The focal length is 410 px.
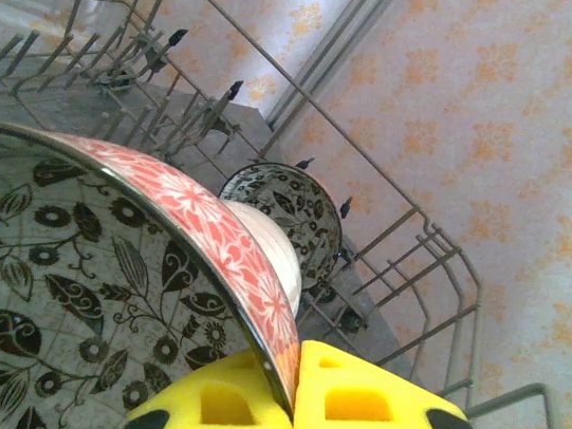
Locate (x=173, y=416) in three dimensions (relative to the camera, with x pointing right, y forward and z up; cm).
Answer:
(-1.7, 6.3, -3.1)

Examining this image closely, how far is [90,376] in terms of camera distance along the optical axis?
137 mm

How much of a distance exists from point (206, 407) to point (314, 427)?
0.02 m

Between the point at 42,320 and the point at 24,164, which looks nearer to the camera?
the point at 24,164

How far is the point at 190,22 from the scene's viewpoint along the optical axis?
507 mm

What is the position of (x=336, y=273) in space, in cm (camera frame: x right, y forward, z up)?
(6.4, 51.7, -7.3)

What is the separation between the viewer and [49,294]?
132mm

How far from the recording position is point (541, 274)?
17.63 inches

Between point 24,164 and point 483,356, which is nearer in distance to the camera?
point 24,164

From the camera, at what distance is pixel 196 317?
5.08 inches

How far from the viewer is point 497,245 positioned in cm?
48.1

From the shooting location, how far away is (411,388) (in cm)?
7.0

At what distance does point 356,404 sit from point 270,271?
1.13 inches

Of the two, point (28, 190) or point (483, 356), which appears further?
point (483, 356)

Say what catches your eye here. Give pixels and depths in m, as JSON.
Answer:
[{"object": "red-floral bowl", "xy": [223, 235], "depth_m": 0.076}]

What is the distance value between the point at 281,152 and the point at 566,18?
385 millimetres

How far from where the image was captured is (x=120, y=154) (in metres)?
0.08

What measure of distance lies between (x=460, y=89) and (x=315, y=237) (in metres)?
0.29
